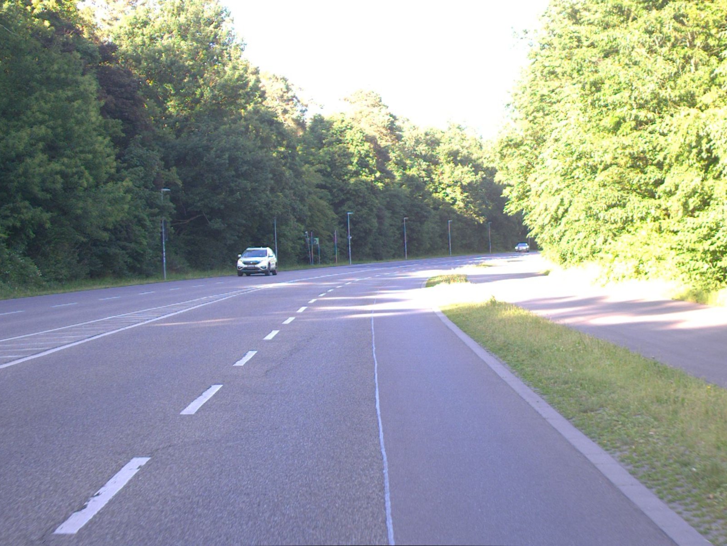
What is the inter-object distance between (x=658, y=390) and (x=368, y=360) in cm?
629

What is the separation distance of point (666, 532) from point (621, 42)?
4500 centimetres

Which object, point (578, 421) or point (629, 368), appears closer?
point (578, 421)

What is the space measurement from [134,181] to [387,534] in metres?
65.5

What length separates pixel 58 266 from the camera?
2821 inches

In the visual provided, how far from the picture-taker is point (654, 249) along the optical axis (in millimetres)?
47465

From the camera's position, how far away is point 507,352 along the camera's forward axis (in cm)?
2291

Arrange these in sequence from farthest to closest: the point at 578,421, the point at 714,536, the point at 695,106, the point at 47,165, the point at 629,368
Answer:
the point at 47,165
the point at 695,106
the point at 629,368
the point at 578,421
the point at 714,536

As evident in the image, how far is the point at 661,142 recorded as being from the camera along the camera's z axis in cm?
4764

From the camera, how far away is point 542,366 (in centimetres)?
1975

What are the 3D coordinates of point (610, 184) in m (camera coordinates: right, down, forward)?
(8.27, -2.96, 52.08)

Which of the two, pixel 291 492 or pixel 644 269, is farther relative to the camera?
pixel 644 269

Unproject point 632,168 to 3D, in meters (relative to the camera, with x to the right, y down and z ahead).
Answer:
(8.72, -3.35, 50.35)

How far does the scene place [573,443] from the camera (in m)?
12.5

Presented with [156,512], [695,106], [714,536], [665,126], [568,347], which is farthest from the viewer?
[695,106]

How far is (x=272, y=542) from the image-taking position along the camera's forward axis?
8.24 meters

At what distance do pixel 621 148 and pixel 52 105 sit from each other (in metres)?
30.1

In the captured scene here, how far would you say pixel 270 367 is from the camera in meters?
19.9

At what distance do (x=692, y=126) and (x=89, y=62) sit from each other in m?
38.4

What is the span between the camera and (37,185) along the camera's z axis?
6853 centimetres

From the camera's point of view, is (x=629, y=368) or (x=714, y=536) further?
(x=629, y=368)

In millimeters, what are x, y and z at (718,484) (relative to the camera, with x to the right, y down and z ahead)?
(2303, 1361, 10104)

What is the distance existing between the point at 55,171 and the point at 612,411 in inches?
2209
